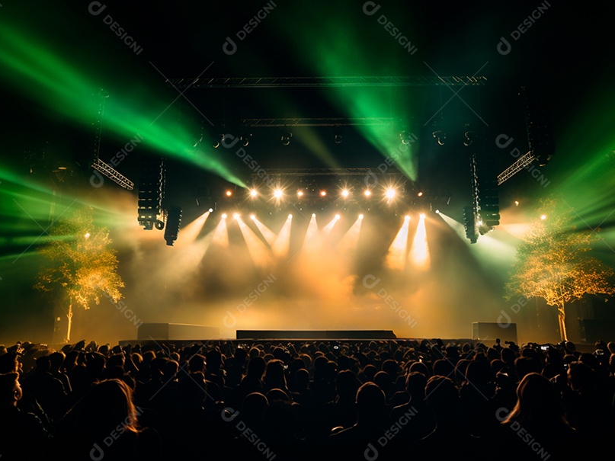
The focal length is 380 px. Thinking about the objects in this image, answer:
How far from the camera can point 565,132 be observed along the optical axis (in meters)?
17.7

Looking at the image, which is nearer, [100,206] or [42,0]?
[42,0]

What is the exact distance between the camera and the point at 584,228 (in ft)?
69.3

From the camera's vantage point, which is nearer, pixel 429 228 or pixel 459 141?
pixel 459 141

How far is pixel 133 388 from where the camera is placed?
525cm

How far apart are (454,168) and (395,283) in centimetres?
1009

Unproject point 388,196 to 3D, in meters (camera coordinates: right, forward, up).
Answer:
(4.82, 22.50, 2.00)

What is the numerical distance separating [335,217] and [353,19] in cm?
1954

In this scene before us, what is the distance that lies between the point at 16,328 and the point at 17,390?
20.1 meters

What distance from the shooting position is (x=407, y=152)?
753 inches

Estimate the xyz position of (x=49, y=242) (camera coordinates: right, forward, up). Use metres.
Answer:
(-14.35, 21.67, -0.68)

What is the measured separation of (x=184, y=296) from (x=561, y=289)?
78.7 feet

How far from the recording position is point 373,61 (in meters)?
12.0

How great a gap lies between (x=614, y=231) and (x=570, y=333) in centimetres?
689

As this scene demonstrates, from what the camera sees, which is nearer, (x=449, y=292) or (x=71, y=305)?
(x=71, y=305)

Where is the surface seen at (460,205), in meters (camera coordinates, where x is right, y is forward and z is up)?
(10.54, 25.82, 1.73)

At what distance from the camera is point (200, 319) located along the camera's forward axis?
27.8 m

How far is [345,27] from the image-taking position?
33.9 feet

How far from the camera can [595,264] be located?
19.4 m

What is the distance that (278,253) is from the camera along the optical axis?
95.6 ft

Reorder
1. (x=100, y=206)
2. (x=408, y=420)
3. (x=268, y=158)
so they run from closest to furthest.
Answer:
(x=408, y=420)
(x=268, y=158)
(x=100, y=206)

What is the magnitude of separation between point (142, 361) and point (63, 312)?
18124 mm

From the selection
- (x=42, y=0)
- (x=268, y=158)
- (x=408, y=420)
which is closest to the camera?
(x=408, y=420)
